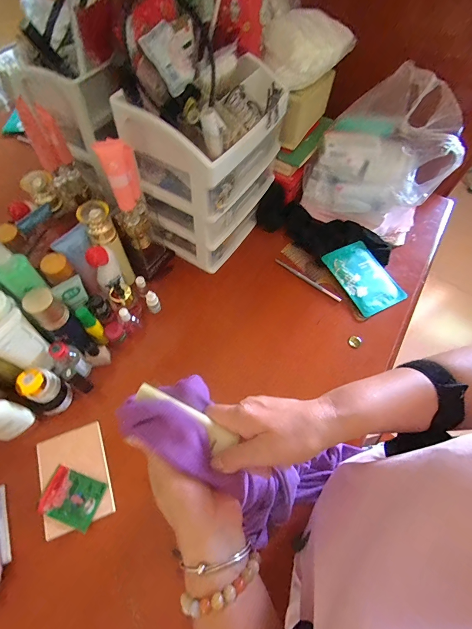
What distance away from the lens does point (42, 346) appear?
0.425 metres

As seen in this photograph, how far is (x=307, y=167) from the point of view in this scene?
25.27 inches

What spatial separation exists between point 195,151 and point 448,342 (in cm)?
205.2

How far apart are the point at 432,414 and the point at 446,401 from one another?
0.053 ft

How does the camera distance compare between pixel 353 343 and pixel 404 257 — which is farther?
pixel 404 257

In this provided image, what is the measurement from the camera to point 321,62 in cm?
51.5

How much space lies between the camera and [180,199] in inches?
19.40

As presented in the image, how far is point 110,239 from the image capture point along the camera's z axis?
48.0 centimetres

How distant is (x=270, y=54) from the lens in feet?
1.722

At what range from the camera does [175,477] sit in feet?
0.879

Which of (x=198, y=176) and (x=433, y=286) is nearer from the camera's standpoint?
(x=198, y=176)

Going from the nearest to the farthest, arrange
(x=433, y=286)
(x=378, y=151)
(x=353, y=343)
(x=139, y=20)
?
(x=139, y=20) → (x=353, y=343) → (x=378, y=151) → (x=433, y=286)

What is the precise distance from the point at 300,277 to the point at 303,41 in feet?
1.222

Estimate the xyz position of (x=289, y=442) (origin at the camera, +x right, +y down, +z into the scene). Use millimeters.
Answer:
(44, 106, 260)

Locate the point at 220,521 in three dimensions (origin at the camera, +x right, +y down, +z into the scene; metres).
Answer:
(-0.013, 0.177, 0.267)

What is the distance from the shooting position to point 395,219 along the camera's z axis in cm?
65.7

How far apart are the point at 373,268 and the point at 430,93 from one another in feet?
0.995

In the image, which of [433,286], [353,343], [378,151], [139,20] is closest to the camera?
[139,20]

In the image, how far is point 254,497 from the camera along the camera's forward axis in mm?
382

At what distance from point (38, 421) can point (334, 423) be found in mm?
430

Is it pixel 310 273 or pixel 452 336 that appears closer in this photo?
pixel 310 273

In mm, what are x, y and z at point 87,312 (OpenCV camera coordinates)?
(-225, -3, 467)

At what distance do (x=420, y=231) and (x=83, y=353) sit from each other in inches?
27.48
